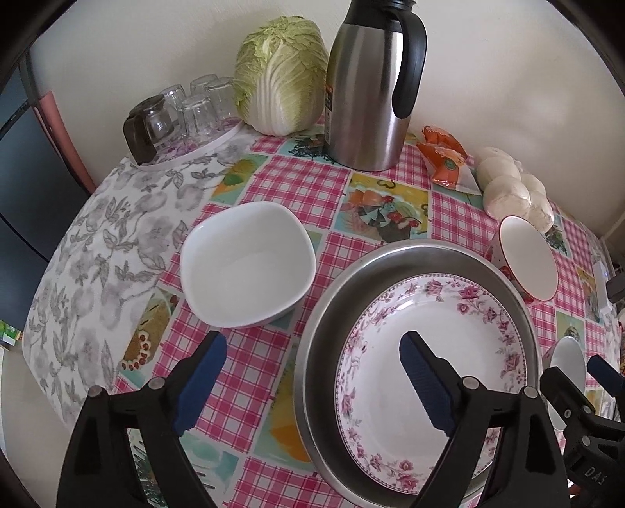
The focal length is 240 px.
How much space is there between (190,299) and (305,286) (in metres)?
0.090

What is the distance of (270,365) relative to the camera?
0.668 feet

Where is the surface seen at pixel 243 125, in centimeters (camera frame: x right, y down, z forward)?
(-13.1, -27.7, 39.1)

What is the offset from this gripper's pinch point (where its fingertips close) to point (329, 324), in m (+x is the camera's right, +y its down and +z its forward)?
(0.012, 0.004, 0.032)

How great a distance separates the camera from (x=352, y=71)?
0.212 meters

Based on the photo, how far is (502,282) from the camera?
17.9 centimetres

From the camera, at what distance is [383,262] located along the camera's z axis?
0.188m

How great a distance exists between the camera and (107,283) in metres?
0.238

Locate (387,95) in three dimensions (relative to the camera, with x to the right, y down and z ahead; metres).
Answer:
(0.093, -0.213, 0.227)

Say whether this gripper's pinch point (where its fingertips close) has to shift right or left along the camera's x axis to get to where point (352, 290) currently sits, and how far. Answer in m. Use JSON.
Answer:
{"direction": "right", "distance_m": 0.031}

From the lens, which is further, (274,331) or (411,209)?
(411,209)

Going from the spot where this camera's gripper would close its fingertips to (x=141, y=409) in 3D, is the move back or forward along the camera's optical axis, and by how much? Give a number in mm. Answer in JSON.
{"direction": "back", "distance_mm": 79}

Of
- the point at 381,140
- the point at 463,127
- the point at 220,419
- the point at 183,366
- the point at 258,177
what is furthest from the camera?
the point at 463,127

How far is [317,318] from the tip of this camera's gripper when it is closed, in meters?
0.031

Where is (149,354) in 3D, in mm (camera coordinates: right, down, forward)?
(-173, 91, 200)

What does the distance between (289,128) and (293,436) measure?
1.340 feet

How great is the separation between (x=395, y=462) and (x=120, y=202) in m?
0.511

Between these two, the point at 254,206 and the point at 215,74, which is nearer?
the point at 254,206

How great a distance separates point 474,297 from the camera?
180 millimetres

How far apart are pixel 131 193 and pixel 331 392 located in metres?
0.432

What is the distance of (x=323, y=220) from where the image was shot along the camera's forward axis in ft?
0.912

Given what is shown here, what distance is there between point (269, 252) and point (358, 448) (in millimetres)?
200

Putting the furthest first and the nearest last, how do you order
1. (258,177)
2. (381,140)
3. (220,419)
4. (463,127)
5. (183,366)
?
(463,127) → (258,177) → (381,140) → (220,419) → (183,366)

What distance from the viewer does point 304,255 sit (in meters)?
0.195

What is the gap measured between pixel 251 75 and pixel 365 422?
1.359 ft

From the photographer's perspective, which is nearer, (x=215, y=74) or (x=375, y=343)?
(x=375, y=343)

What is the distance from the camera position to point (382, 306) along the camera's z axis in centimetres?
17.5
